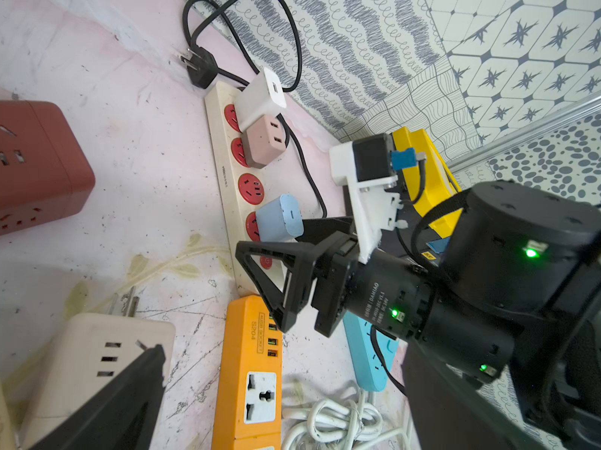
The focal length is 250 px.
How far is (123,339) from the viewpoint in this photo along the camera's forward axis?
0.135m

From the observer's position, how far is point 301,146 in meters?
0.484

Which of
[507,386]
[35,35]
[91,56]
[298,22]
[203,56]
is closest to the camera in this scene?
[35,35]

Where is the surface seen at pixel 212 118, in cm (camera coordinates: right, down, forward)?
(-11.0, -12.5, 30.5)

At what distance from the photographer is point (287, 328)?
19.8cm

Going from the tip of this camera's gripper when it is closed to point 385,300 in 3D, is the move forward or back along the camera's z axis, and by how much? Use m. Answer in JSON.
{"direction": "forward", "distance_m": 0.100}

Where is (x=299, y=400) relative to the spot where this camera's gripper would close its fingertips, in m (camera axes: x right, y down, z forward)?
(0.003, 0.135, 0.190)

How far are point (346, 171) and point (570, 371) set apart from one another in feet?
0.580

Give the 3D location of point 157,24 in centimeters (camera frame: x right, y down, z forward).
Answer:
(-18.3, -24.1, 30.6)

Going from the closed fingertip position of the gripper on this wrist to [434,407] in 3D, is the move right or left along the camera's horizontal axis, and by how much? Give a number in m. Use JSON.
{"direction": "right", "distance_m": 0.049}

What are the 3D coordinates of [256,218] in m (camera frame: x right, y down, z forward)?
(-0.049, -0.007, 0.278)

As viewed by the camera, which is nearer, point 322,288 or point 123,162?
point 322,288

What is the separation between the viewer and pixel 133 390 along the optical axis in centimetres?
7.5

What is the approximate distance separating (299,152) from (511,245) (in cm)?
36.8

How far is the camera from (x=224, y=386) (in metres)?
0.217

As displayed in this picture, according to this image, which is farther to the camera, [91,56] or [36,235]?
[91,56]

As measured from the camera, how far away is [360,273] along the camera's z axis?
0.206m

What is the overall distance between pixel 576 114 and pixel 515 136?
4.60 inches

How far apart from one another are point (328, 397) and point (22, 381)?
0.965ft

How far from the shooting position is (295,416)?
0.809 feet

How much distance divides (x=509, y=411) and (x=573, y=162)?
589 mm

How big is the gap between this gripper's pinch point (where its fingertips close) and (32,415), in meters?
0.119

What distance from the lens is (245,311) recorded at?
0.234m

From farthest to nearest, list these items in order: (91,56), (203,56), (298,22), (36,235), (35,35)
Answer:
(298,22) > (203,56) > (91,56) > (35,35) > (36,235)

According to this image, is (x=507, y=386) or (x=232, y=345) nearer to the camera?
(x=232, y=345)

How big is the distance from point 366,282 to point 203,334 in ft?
0.496

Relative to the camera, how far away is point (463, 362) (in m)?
0.178
